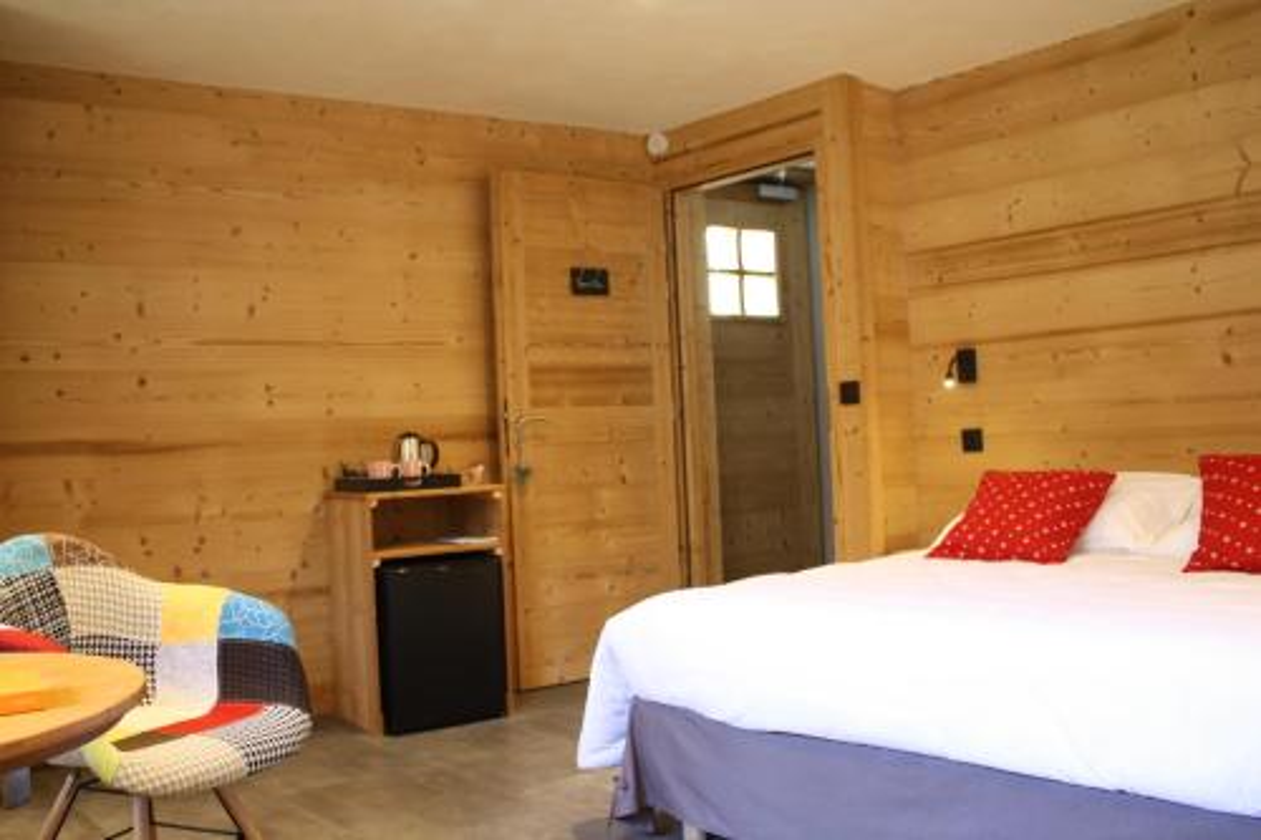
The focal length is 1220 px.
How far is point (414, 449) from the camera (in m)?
4.91
